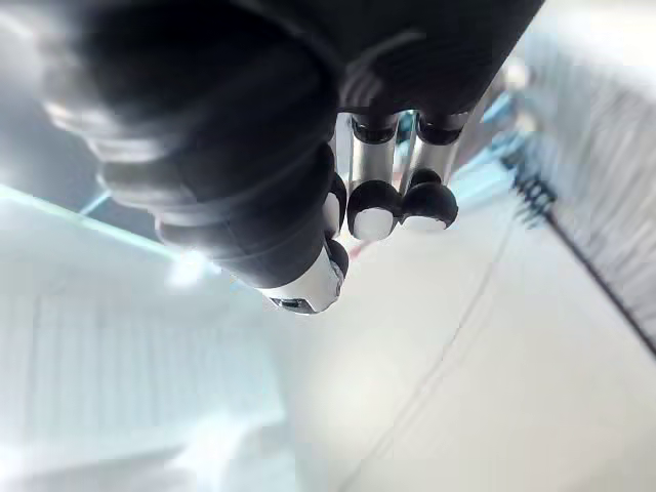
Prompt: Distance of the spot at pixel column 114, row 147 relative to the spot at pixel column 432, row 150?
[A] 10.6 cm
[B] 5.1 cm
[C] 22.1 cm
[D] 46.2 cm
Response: A

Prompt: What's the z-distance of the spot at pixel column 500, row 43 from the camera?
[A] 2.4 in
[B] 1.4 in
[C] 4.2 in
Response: A

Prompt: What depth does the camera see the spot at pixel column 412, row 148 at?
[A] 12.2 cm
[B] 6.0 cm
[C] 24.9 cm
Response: A

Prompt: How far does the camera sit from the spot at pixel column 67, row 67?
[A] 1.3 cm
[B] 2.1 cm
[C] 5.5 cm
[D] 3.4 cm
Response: D

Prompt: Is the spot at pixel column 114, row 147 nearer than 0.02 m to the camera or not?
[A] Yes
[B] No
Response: B

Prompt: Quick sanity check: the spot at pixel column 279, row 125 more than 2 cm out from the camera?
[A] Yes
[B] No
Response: A

